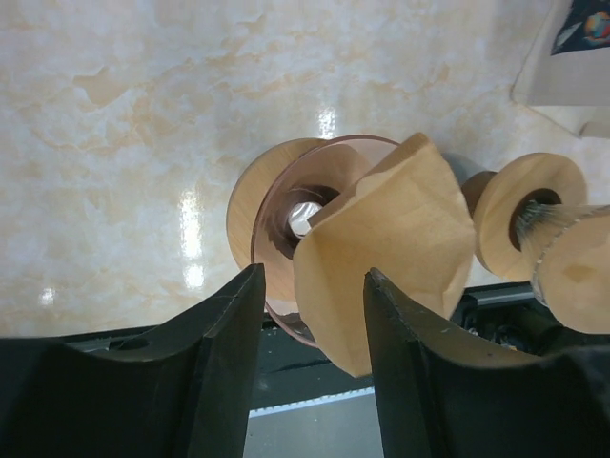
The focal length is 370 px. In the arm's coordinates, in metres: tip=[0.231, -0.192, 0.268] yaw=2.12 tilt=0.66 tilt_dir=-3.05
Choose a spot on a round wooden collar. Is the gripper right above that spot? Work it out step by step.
Round wooden collar: pixel (530, 174)
Spot straight below the gripper: (259, 213)
Error right in the picture ~ 0.233 m
Error up in the picture ~ 0.016 m
Picture right, in the arm's axes = (cos(yaw), sin(yaw)) = (cos(2.12), sin(2.12)) = (-0.522, 0.853)
Picture up, in the arm's axes = (-sin(yaw), cos(yaw)) = (-0.853, -0.522)
Move = error right * picture right + error up * picture up = 0.233 * (-0.522, 0.853) + 0.016 * (-0.853, -0.522) = (-0.135, 0.190) m
Target = tip + move = (0.231, -0.192) + (-0.135, 0.190) = (0.096, -0.002) m
Distance to move = sqrt((-0.135)**2 + 0.190**2) = 0.233 m
Lined up (within 0.02 m)? 0.233 >= 0.02, so no
